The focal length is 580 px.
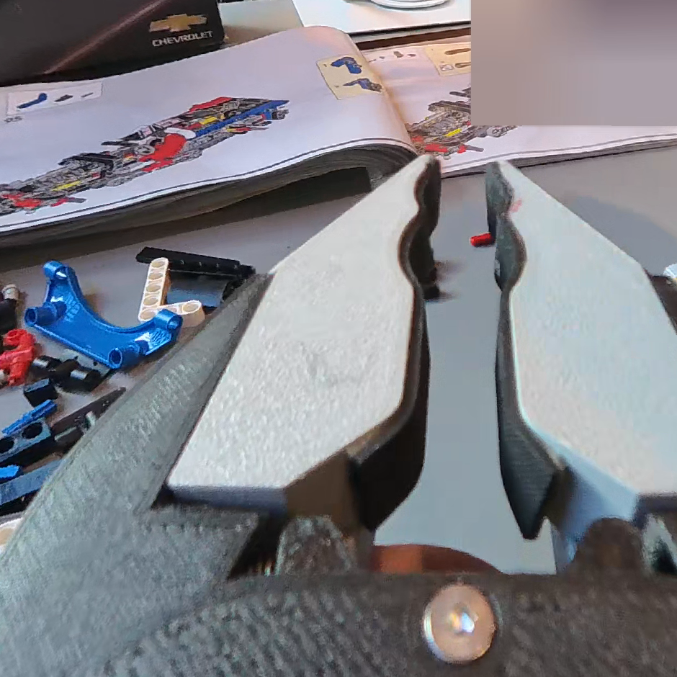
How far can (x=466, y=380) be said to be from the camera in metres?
0.222

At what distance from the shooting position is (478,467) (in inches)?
7.82

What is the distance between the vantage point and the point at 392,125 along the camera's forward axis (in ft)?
1.015

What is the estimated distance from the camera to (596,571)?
58 mm

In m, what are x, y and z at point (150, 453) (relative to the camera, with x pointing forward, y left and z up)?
(0.078, 0.020, -0.012)

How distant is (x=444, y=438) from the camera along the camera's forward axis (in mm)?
208

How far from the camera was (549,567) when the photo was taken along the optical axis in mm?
175

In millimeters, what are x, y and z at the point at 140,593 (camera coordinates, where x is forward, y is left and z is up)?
(67, 17, -23)

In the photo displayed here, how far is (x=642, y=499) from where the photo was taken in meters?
0.062

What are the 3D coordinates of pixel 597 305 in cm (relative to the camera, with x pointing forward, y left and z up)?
(8.3, -4.0, 0.5)

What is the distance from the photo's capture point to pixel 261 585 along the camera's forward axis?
0.061 meters

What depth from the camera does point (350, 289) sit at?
94 mm

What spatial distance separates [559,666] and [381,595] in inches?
0.63
